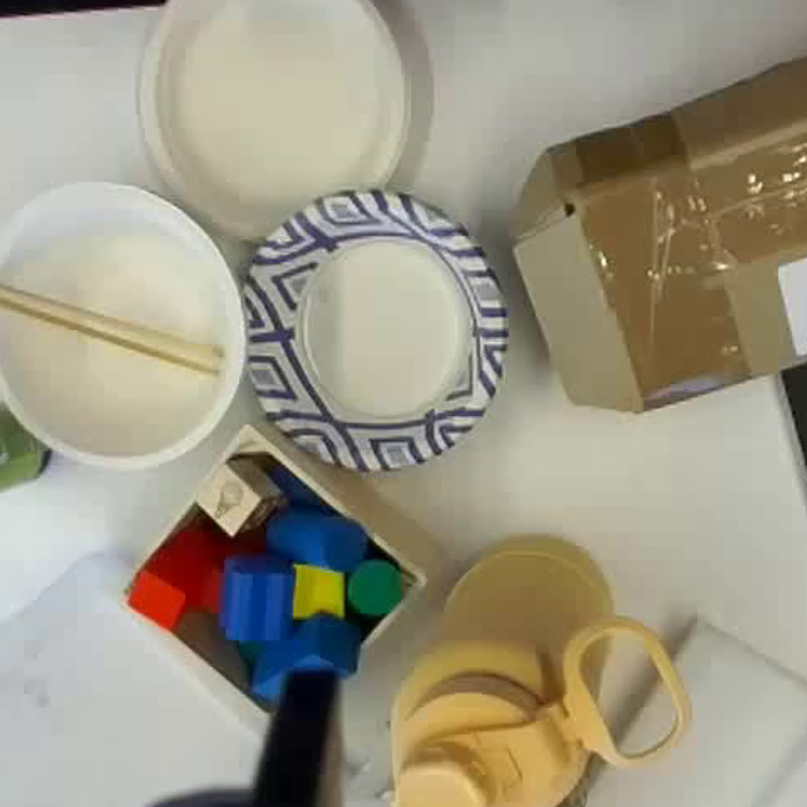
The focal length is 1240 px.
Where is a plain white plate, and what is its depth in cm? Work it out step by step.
Location: (273, 93)
Edge pixels: (146, 138), (393, 36)
Apparent span = √((393 − 146)² + (138 − 36)²) = 267 px
True span ≈ 14.7 cm
Depth = focal length × true span ÷ apparent span = 1240 × 14.7 ÷ 267 = 68.3 cm
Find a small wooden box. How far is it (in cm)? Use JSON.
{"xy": [374, 507], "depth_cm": 72.1}
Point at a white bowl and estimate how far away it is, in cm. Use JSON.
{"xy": [110, 386], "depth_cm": 72.9}
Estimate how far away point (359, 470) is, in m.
0.74
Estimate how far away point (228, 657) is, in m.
0.75
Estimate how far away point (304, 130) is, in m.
0.68
